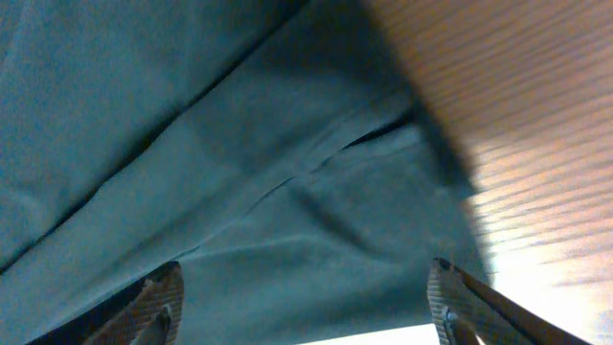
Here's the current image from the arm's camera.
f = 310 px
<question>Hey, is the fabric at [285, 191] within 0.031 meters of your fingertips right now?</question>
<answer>No</answer>
